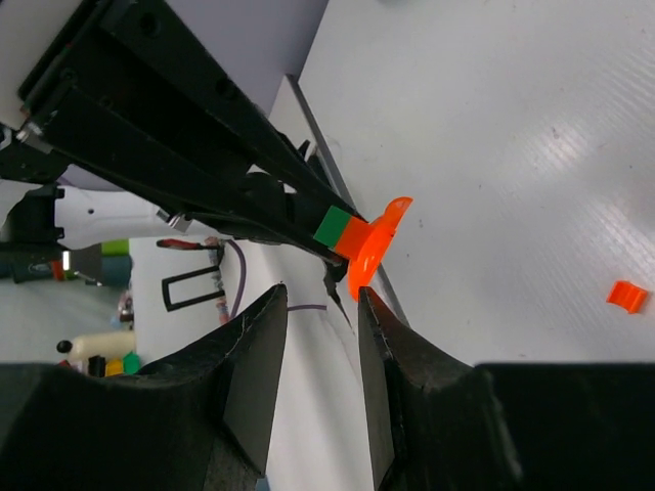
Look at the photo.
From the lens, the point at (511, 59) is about 333 millimetres away.
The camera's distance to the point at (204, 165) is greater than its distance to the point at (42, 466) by 131 millimetres.
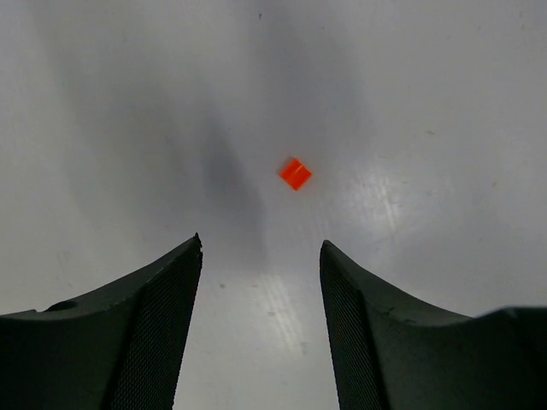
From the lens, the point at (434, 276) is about 240 millimetres away.
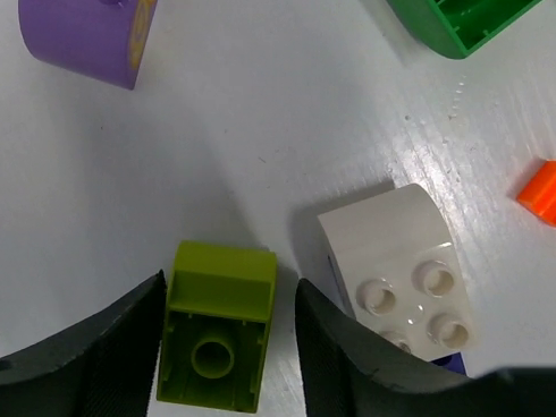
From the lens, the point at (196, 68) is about 140 millimetres away.
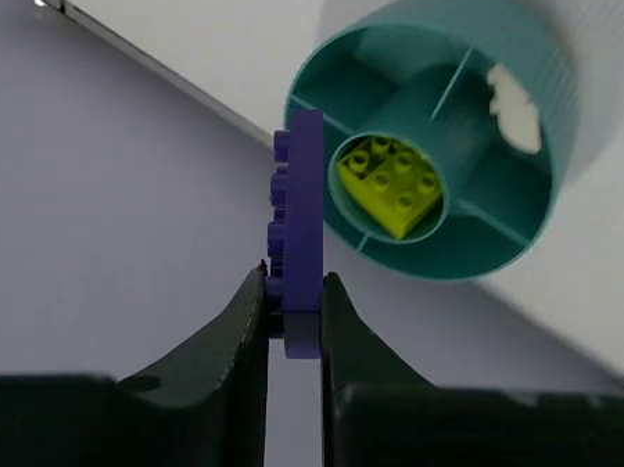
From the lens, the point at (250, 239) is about 436 millimetres away.
